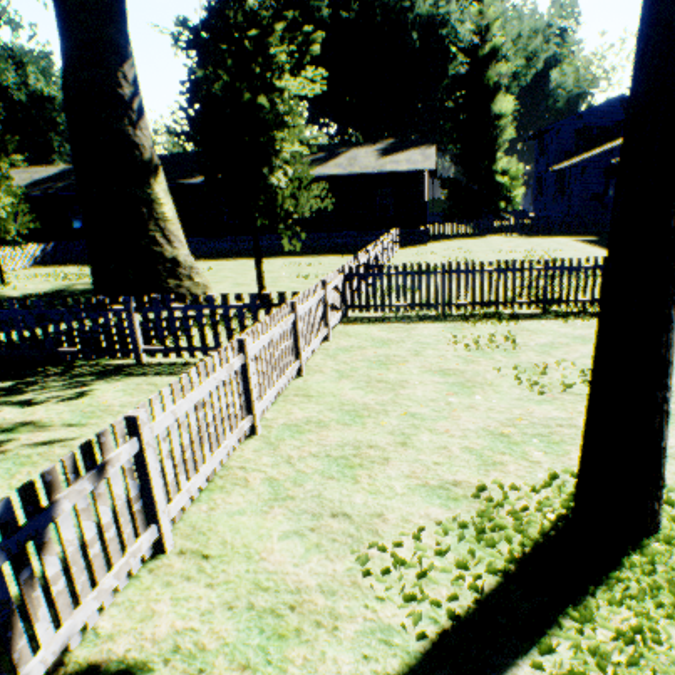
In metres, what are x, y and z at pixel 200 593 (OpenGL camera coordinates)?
(-1.06, -1.99, -4.04)

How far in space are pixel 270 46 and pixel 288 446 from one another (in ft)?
36.6

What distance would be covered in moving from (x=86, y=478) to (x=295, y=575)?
5.64 ft

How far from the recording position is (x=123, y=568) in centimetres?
403

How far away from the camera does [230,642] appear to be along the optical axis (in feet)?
11.5

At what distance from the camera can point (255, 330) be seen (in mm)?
7324

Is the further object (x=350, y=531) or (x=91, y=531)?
(x=350, y=531)

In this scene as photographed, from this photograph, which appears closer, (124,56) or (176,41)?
(176,41)

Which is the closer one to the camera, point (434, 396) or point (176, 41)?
point (434, 396)

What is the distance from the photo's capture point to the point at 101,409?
8427 mm

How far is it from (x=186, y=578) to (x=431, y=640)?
2.04 metres

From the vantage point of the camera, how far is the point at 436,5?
43.2 metres

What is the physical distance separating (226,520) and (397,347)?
640 centimetres

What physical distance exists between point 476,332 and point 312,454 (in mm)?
6475

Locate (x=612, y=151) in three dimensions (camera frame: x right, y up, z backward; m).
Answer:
(19.31, 12.82, -37.84)

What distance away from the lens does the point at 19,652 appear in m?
3.08

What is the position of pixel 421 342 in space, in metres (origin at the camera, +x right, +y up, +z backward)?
(1.77, -0.15, -11.10)

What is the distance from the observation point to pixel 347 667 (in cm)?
320

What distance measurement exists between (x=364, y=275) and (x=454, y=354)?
449 cm

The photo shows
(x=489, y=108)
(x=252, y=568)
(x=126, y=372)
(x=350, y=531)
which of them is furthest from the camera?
(x=489, y=108)

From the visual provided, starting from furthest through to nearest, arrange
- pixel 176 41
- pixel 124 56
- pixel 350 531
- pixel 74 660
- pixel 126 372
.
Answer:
pixel 124 56 → pixel 176 41 → pixel 126 372 → pixel 350 531 → pixel 74 660

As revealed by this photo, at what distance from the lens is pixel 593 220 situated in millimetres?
37781

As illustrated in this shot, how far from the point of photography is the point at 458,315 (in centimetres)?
1345
